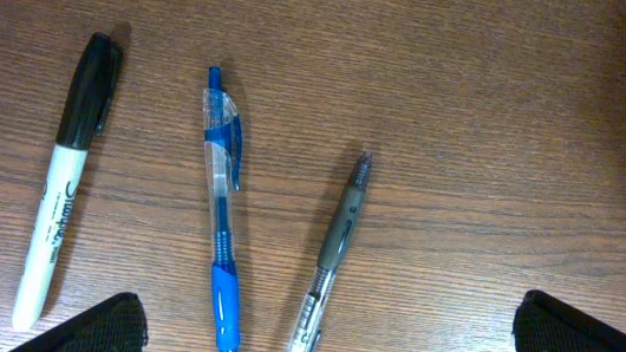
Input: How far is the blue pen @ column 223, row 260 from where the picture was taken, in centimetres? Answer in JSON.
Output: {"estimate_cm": 18}
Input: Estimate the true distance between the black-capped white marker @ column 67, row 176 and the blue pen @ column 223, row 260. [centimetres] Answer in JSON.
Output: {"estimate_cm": 8}
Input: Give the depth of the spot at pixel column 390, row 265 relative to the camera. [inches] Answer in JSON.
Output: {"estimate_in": 7}
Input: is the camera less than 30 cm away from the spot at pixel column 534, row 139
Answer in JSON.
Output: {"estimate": true}
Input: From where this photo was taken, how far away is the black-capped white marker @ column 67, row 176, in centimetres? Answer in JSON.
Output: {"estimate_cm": 17}
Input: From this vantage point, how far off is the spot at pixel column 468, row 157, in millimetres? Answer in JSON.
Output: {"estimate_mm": 184}
